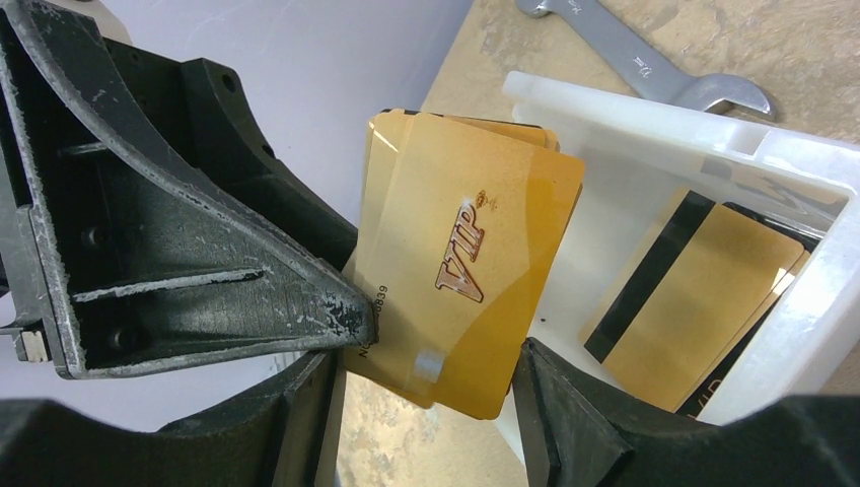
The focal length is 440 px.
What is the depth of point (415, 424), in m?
0.33
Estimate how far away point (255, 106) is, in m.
0.42
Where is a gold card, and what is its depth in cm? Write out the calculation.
Pixel: (485, 188)
Opposite edges: (408, 391), (500, 136)
Size in pixels = √((500 - 408)² + (391 - 136)²) = 271 px
Real size ≈ 7.7 cm
Distance from the camera = focal length · real size / size in pixels = 440 · 7.7 / 271 = 12.5 cm
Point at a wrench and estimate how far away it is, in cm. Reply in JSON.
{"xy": [715, 91], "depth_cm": 19.0}
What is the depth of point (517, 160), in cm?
13.0
